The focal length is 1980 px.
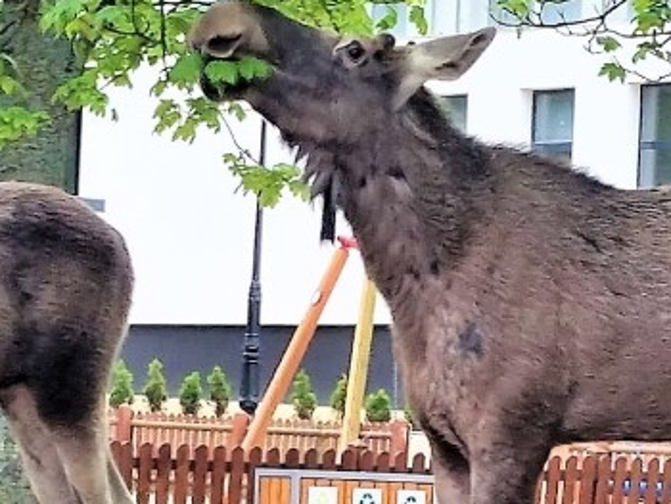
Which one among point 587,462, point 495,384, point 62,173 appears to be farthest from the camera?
point 587,462

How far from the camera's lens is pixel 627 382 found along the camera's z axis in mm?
6763

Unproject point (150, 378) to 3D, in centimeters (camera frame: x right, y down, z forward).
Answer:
(-301, 206, 3227)

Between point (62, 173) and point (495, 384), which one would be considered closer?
point (495, 384)

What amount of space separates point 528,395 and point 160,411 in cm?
2513

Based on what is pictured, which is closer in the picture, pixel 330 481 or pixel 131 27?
pixel 131 27

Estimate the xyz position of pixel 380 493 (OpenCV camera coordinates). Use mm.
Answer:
(394, 2116, 17295)

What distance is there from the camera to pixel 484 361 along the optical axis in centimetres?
664

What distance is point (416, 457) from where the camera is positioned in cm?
1984

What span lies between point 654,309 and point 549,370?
17.7 inches

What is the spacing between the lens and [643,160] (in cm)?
3163

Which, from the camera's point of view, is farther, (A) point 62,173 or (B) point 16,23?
(A) point 62,173

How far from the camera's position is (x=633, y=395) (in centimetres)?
678

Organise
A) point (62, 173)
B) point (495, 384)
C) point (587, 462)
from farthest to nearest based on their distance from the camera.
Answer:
point (587, 462)
point (62, 173)
point (495, 384)

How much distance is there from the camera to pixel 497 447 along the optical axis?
21.5 feet

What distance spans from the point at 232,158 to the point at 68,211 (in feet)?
5.02

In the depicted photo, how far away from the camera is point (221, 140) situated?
112 feet

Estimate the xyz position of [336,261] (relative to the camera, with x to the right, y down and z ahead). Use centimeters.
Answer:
(1, 10, 1978)

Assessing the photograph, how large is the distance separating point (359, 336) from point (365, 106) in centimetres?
1476

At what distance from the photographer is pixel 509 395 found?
6603mm

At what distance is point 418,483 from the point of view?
17.4m

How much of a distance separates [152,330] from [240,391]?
11.8ft

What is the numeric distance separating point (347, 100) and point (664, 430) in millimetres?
1607
